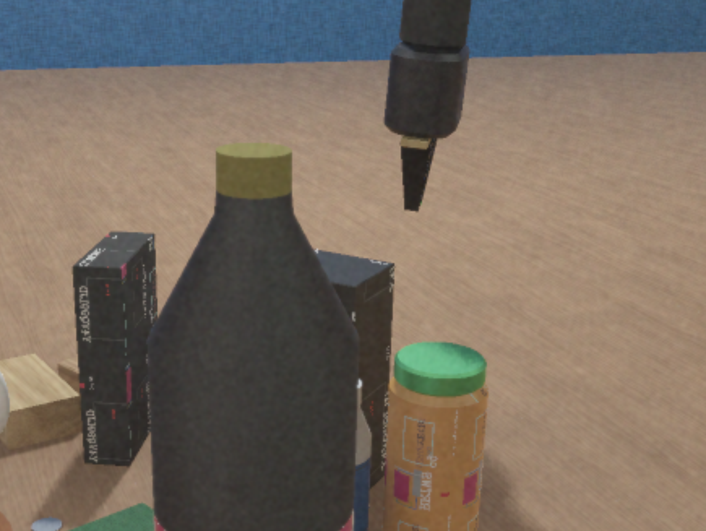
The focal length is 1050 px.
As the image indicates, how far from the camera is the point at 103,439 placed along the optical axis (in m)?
0.793

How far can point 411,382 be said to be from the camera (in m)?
0.637

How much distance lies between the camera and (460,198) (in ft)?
5.448

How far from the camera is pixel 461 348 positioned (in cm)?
67.1

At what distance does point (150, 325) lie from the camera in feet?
2.751

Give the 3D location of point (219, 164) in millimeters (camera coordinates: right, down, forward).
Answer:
(-51, -39, 405)

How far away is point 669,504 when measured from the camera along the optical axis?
0.775 meters

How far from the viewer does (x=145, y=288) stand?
32.22 inches

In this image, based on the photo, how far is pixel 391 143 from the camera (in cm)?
208.2

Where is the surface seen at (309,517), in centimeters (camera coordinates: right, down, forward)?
(-1.8, 10.2, 42.0)

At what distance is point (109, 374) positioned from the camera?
2.547ft

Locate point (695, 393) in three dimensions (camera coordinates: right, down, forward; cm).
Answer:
(31.4, 11.8, 96.8)
